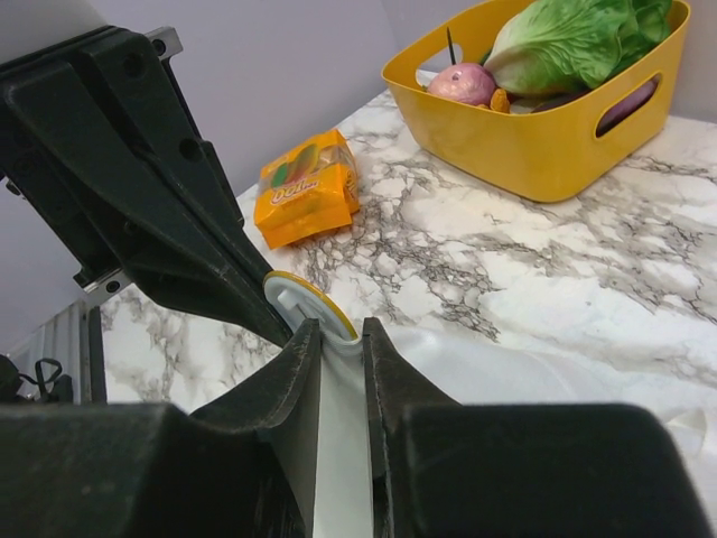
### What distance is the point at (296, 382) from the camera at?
0.091 meters

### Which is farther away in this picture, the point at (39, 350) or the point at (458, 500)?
the point at (39, 350)

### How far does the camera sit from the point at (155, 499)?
0.035 meters

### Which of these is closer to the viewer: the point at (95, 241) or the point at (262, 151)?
the point at (95, 241)

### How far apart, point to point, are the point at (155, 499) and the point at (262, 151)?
0.818 meters

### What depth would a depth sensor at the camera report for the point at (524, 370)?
0.344 meters

